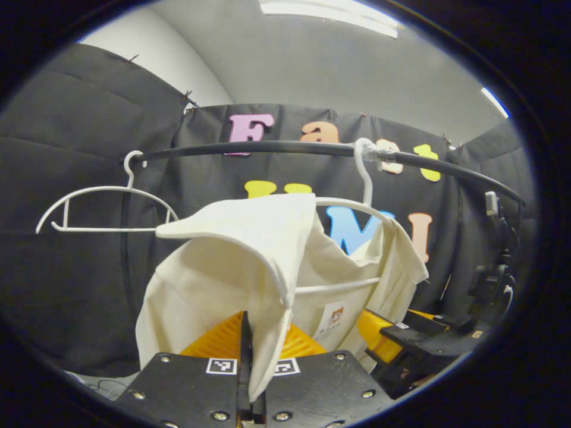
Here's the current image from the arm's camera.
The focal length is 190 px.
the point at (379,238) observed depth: 0.238 meters.
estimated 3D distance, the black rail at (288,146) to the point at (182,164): 0.966 meters.
